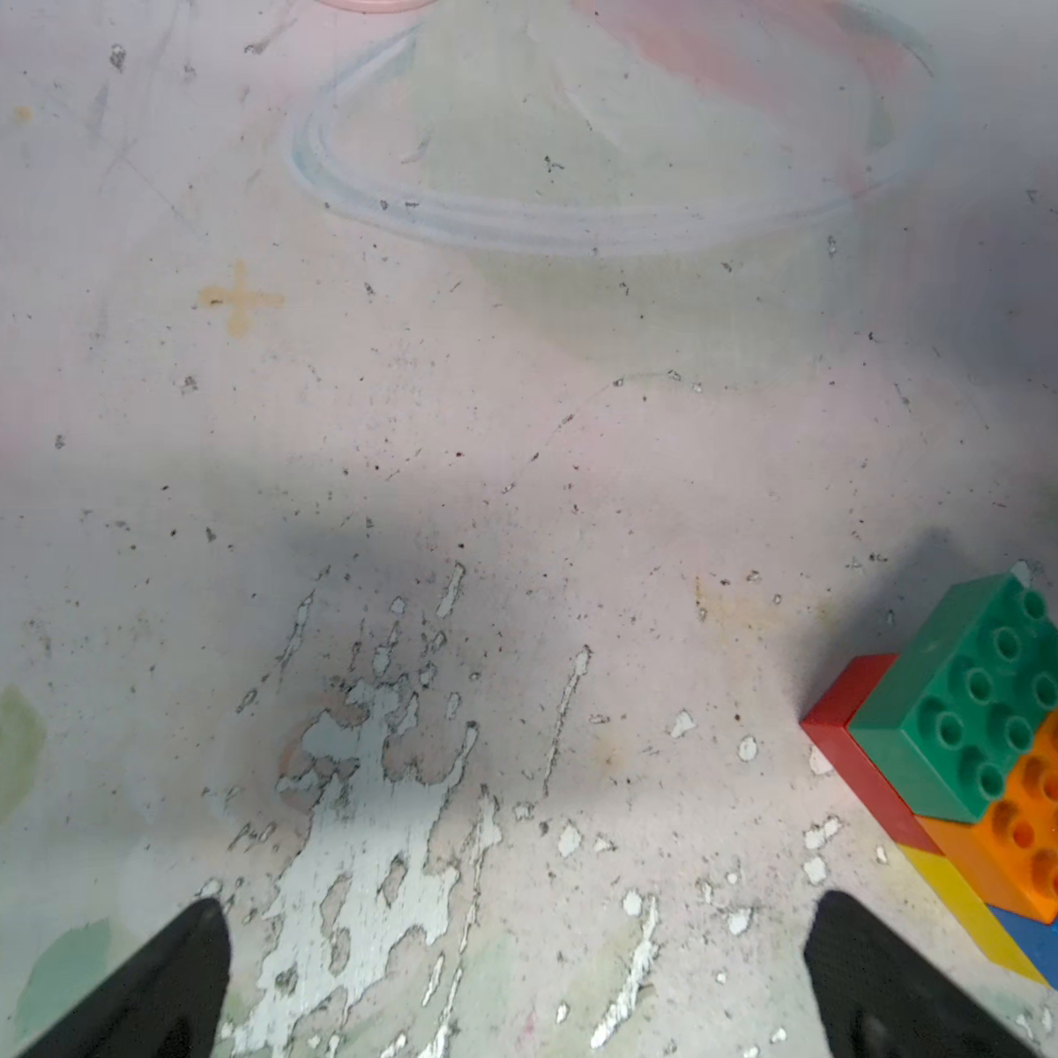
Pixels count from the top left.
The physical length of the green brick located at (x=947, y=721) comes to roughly 66 mm.
